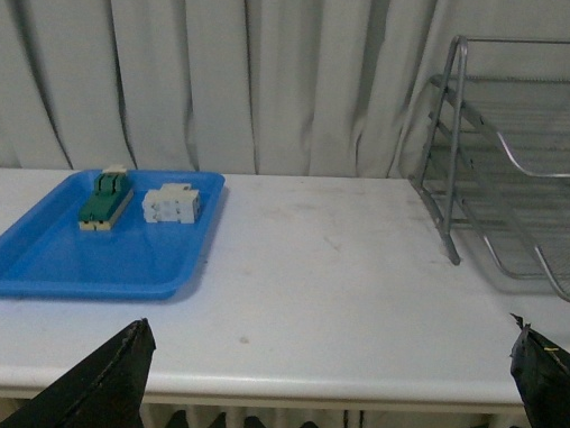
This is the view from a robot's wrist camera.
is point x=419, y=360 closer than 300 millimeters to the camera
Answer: No.
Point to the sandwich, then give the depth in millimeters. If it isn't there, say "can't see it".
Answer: can't see it
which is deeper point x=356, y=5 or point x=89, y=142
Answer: Point x=89, y=142, it's more distant.
